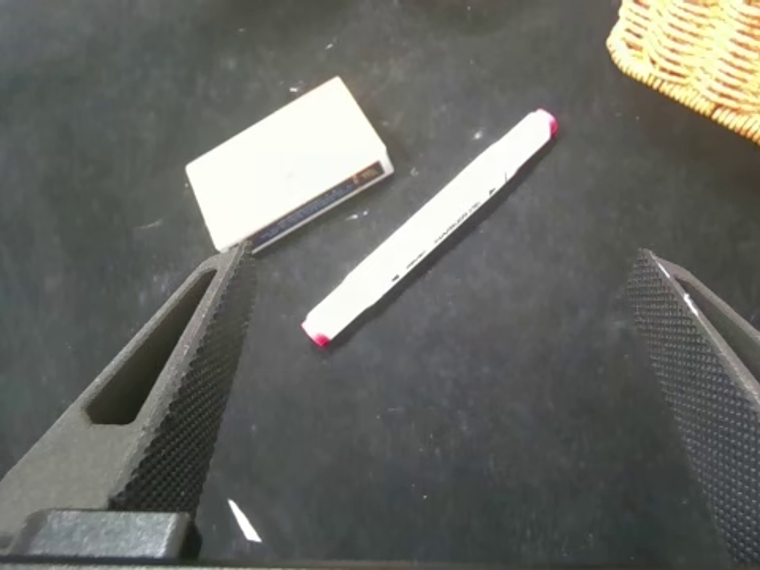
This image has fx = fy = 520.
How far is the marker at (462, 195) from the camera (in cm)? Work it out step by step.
Actual size ~ 15.0 cm
Opposite edges: (309, 336), (550, 116)
Size in the image = sqrt((550 - 309)**2 + (336 - 116)**2) = 326 px
Depth = focal length * actual size / size in the image = 520 * 15.0 / 326 = 23.9 cm
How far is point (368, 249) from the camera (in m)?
0.248
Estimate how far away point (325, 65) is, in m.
0.305
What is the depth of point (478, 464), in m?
0.199
